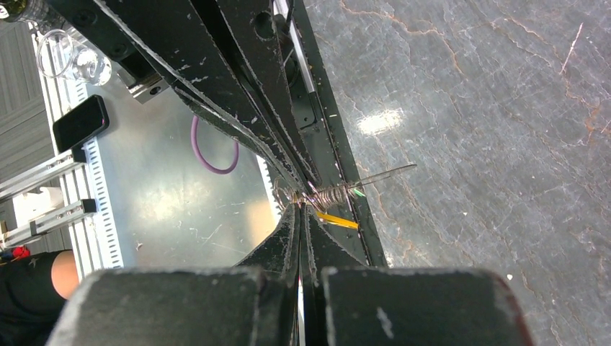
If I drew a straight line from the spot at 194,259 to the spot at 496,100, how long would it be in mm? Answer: About 544mm.
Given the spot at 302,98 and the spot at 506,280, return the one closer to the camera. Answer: The spot at 506,280.
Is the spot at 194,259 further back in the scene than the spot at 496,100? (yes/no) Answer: Yes.
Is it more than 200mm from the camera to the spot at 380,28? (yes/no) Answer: Yes.
